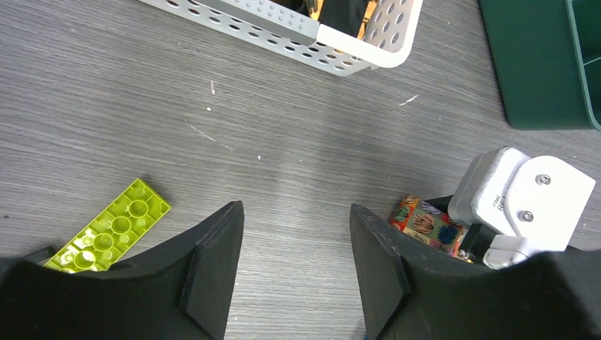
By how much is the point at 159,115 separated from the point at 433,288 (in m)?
0.23

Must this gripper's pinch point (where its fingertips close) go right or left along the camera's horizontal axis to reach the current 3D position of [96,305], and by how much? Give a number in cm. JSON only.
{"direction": "left", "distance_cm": 2.9}

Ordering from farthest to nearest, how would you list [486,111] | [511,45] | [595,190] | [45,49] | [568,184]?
[595,190]
[486,111]
[511,45]
[45,49]
[568,184]

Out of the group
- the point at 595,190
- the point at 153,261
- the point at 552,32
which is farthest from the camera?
the point at 595,190

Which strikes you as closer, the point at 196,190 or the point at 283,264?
the point at 196,190

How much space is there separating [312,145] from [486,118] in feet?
0.68

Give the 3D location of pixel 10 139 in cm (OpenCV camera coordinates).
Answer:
(-19.5, -2.1, 20.5)

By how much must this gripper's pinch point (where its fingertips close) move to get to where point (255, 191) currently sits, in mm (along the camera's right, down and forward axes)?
(-35, -1, 109)

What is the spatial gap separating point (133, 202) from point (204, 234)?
14.7 centimetres

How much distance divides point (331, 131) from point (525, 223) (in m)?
0.17

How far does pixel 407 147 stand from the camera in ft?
1.00

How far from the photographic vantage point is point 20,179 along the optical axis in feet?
0.68

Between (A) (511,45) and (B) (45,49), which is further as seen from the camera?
(A) (511,45)

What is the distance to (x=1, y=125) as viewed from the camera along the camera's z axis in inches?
7.99

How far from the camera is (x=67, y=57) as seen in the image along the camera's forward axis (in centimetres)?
21.3

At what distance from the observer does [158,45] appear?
230mm

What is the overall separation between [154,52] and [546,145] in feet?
1.43

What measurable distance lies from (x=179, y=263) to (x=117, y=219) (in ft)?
0.58

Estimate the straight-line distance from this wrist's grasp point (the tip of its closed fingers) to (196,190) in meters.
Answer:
0.12

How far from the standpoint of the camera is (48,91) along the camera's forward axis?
21.0 cm

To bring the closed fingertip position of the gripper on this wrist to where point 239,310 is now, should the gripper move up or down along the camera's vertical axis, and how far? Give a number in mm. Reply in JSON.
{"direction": "down", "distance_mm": 100}

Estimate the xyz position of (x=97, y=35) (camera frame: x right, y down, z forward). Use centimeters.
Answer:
(-14.6, -9.7, 21.8)

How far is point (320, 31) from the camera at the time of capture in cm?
18.2

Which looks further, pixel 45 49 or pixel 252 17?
pixel 45 49

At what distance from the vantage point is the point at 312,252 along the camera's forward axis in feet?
0.91

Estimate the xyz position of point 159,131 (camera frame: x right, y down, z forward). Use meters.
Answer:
(-0.108, -0.030, 0.233)

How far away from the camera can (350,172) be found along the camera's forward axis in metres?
0.29
